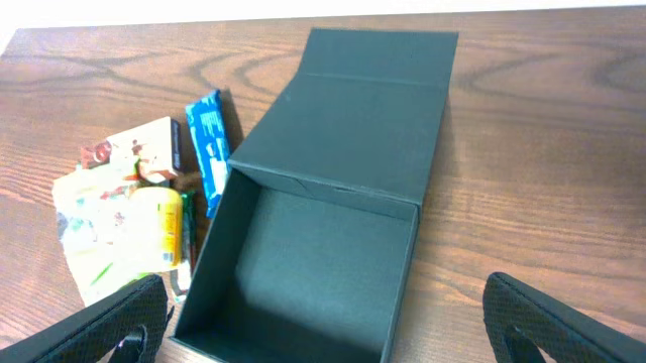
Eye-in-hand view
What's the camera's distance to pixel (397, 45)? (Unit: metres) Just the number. 0.424
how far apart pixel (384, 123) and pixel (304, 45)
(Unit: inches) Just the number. 7.6
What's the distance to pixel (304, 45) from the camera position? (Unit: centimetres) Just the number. 46.9
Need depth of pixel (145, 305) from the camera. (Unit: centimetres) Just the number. 8.9
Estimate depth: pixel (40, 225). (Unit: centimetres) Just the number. 51.0
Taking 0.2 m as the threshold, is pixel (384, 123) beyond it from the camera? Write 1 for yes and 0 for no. 1
